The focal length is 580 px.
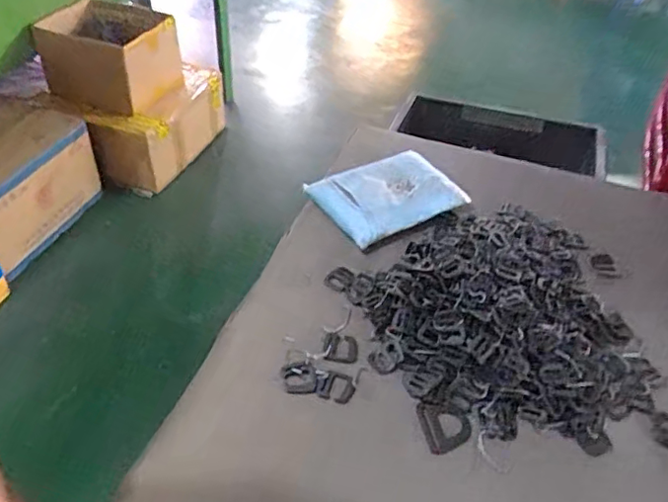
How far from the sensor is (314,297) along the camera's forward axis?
599 mm

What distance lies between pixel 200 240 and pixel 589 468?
1341mm

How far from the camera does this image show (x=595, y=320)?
0.573 meters

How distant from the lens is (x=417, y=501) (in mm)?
447

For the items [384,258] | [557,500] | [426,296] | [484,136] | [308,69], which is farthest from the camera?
[308,69]

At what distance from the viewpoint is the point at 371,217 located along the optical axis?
663mm

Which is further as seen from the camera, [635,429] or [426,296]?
[426,296]

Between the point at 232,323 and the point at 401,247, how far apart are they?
0.663 ft

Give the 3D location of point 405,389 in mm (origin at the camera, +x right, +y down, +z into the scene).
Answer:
(63, 123, 519)

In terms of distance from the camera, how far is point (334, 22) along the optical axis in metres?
2.631

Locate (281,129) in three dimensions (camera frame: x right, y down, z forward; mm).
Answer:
(-200, -462, 2234)

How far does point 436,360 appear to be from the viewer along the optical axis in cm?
53.1

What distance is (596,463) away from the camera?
0.480 metres

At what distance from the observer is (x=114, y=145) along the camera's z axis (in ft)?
5.241

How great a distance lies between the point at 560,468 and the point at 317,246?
0.324 m

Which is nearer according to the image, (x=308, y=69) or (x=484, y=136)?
(x=484, y=136)

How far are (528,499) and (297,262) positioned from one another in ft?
1.042

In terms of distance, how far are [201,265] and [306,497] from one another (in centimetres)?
116.5

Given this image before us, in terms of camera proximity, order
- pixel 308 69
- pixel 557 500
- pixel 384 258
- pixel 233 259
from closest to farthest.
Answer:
pixel 557 500
pixel 384 258
pixel 233 259
pixel 308 69

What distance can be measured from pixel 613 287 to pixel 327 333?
0.310m

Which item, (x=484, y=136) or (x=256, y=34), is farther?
(x=256, y=34)

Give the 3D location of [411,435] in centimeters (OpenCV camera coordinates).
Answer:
(6.5, 15.4, 49.1)

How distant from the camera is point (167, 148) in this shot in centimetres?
162.7
